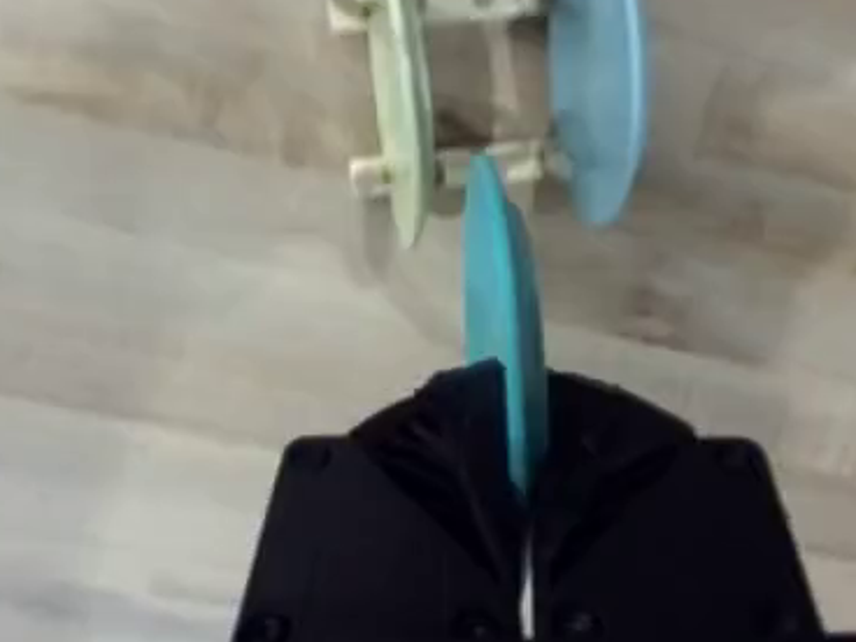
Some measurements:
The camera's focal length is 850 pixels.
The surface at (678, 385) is 0.0 centimeters above the tabletop.
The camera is 39.5 centimeters above the tabletop.
